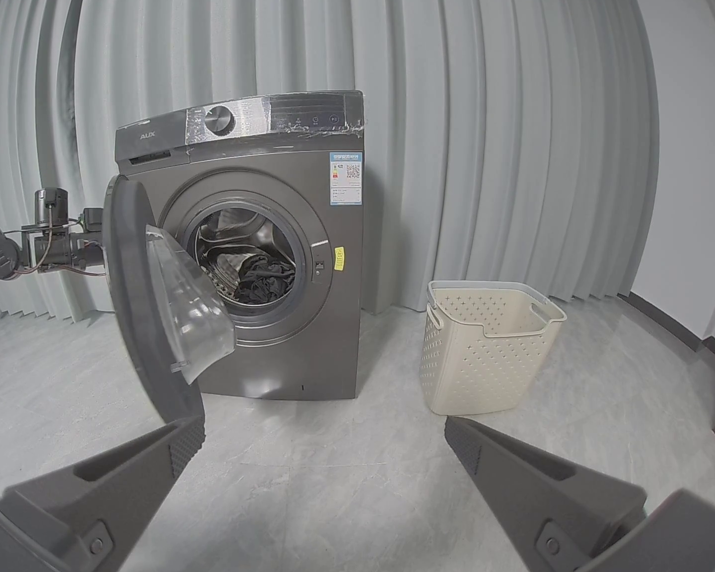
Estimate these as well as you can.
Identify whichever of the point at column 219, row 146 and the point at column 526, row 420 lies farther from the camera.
the point at column 526, row 420
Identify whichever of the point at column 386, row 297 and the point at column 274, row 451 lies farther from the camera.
the point at column 386, row 297
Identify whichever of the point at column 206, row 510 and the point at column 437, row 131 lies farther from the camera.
the point at column 437, row 131
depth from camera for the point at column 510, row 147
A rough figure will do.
41 inches
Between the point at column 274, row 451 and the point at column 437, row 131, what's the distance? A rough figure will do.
51 inches
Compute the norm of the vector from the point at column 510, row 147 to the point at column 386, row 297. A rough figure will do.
37 inches
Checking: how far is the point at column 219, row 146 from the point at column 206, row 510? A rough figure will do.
33 inches
